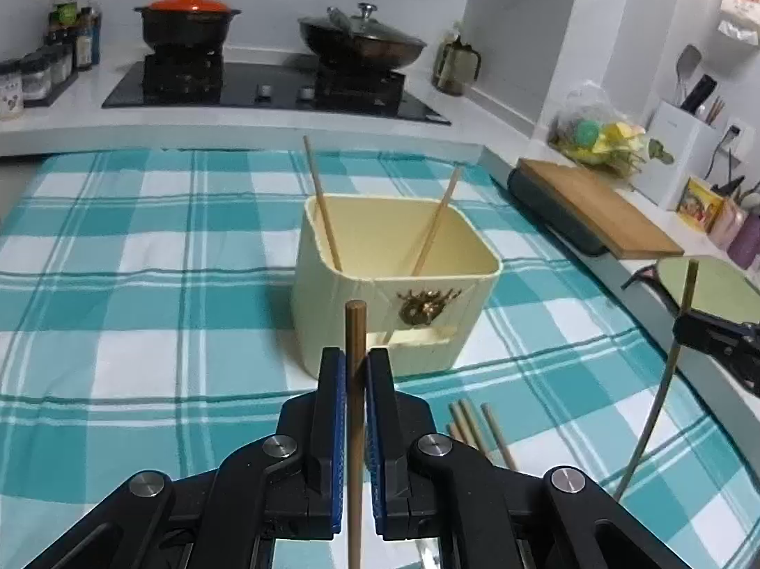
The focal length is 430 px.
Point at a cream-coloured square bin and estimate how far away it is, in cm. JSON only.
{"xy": [379, 232], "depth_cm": 44.0}
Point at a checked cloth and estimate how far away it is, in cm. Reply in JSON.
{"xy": [123, 336], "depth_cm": 36.4}
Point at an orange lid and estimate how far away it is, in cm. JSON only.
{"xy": [189, 0], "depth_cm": 77.3}
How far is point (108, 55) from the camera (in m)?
1.009
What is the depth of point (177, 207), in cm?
55.7
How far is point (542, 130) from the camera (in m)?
1.009
